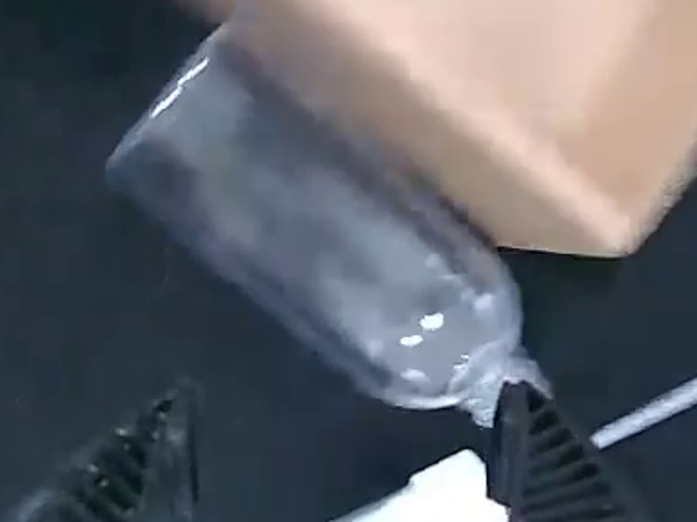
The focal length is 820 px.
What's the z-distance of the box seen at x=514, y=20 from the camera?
0.218 meters

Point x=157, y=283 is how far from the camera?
0.197 meters

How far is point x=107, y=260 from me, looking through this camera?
0.194 meters

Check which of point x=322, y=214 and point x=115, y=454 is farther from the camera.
point x=322, y=214

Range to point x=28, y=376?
0.190 meters

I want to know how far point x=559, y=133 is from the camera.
0.223 meters

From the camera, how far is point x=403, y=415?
0.216 meters

